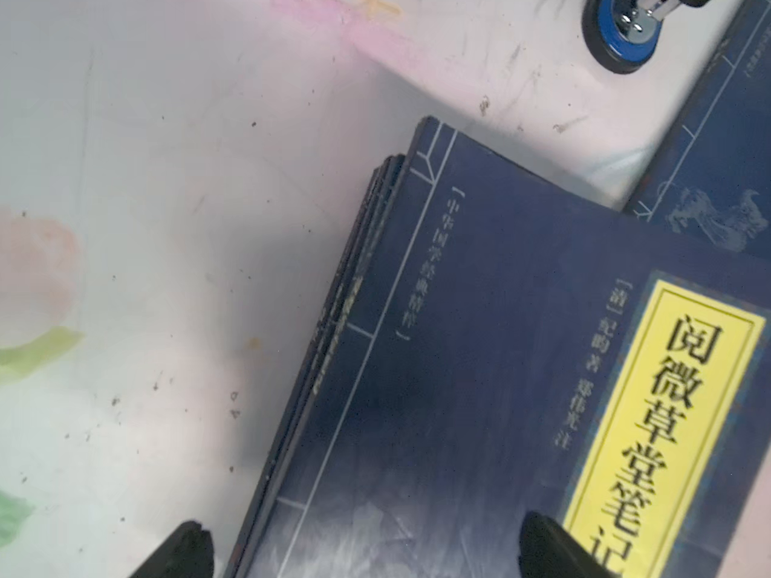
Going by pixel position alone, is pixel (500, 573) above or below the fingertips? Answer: below
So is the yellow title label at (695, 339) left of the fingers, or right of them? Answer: right
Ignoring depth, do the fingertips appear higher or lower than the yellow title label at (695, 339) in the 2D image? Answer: lower
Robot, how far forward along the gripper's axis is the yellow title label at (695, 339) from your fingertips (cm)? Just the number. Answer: 4.3
